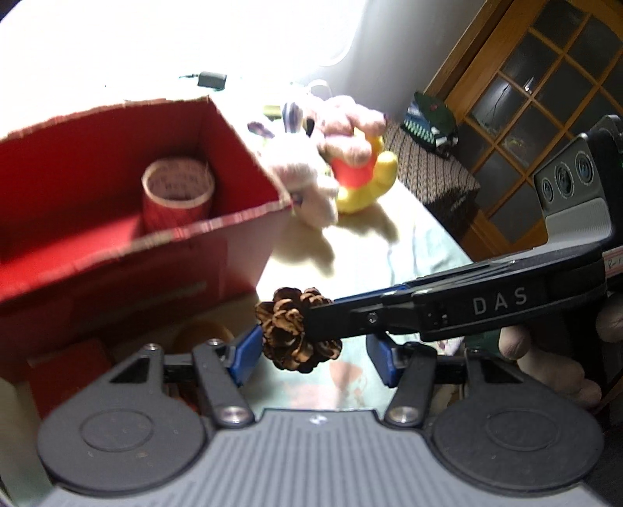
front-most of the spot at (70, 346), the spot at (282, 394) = the spot at (70, 346)
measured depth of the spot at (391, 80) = 994 mm
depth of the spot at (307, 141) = 320 mm
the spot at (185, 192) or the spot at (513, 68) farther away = the spot at (513, 68)
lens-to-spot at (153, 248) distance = 160 mm
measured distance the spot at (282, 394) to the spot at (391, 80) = 1167 mm
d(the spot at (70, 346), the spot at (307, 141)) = 309 mm
